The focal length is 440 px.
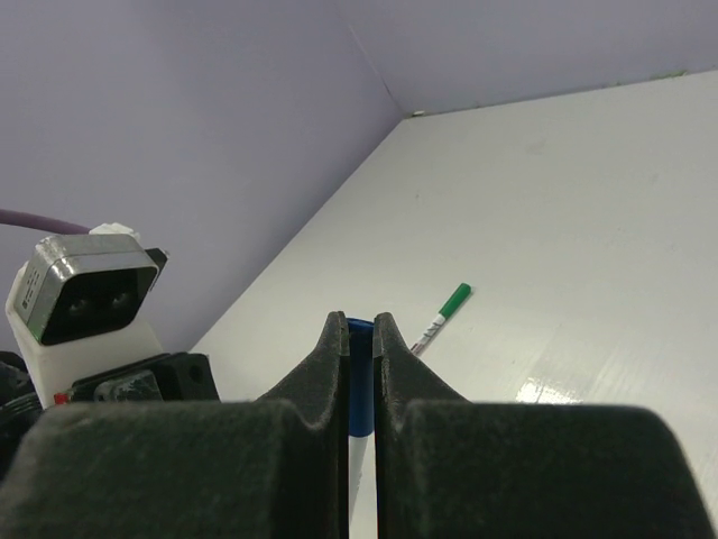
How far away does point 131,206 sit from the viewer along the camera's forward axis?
26.66 inches

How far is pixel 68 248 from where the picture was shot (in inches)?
6.68

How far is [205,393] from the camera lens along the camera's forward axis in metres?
0.21

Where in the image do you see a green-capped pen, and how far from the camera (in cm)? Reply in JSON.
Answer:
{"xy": [438, 320], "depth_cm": 44.3}

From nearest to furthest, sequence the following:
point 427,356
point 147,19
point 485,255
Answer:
point 427,356, point 485,255, point 147,19

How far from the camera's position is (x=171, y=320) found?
2.436 ft

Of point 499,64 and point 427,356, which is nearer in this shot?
point 427,356

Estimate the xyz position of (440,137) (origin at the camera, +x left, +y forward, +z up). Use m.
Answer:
(-0.125, 0.748, 0.234)

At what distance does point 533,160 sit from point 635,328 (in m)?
0.29

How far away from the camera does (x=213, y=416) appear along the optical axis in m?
0.03

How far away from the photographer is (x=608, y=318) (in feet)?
1.14

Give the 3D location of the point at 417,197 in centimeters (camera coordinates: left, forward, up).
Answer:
(-7.6, 65.2, 11.6)

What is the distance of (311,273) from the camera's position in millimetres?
677

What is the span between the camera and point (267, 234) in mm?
812

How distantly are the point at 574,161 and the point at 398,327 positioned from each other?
0.915ft

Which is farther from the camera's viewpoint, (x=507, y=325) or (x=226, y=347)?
(x=226, y=347)

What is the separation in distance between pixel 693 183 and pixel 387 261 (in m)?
0.33

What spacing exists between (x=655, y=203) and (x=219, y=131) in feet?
2.08
